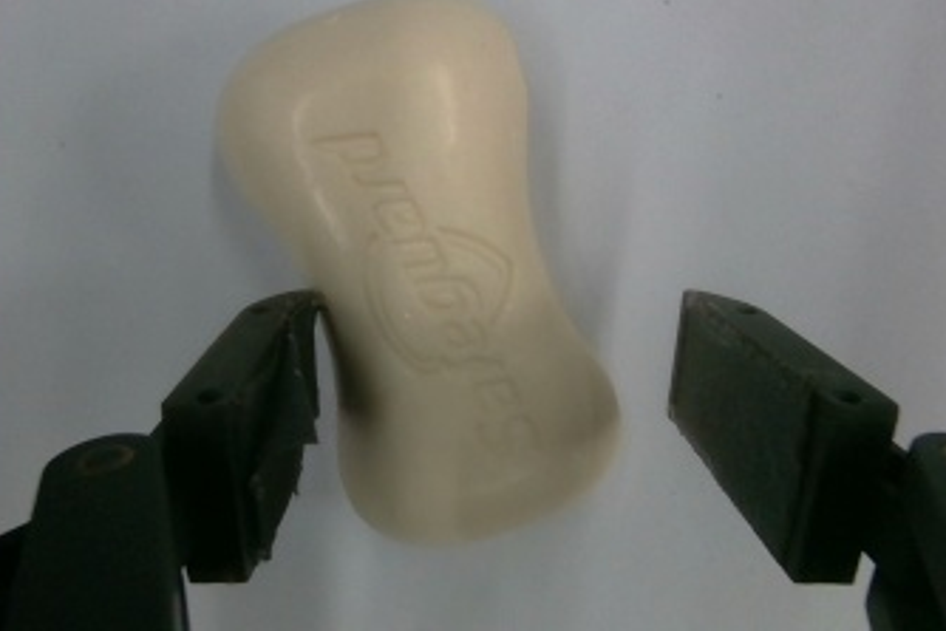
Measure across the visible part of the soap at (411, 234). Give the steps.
Actual span ≈ 9.2 cm
Endpoints: (337, 10), (510, 528)
Span in the image = sqrt((510 - 337)^2 + (528 - 10)^2) = 546 px
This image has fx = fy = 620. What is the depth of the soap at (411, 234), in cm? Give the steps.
Distance = focal length * actual span / span in the image = 620 * 9.2 / 546 = 10.4 cm
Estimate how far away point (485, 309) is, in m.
0.103
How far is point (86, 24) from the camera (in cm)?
11.4
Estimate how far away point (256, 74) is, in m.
0.099
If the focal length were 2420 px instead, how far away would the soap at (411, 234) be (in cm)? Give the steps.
Distance = focal length * actual span / span in the image = 2420 * 9.2 / 546 = 40.8 cm
